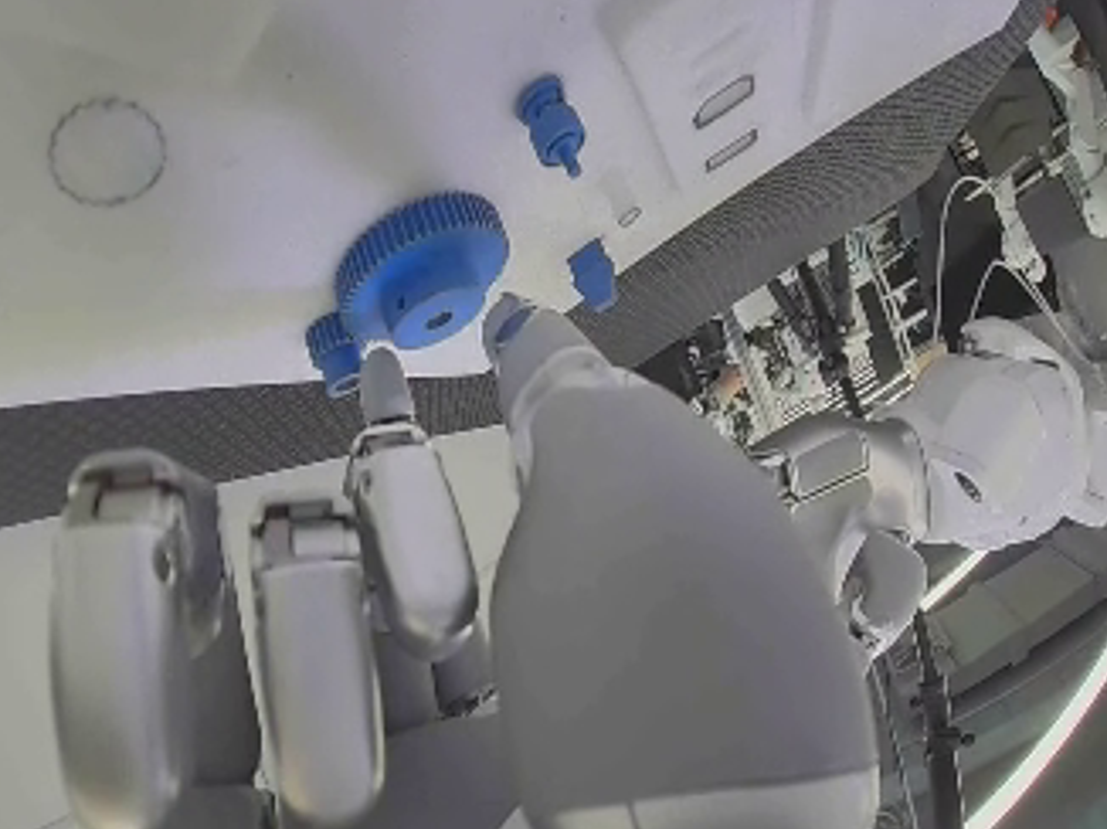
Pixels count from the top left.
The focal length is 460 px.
Before the grasp: does the blue gear @ (x=412, y=280) fit within a 31 mm grip aperture? True or false?
False
Depth estimate for the blue gear @ (x=412, y=280), please. Answer in a sentence.
It's roughly 140 mm from the lens.
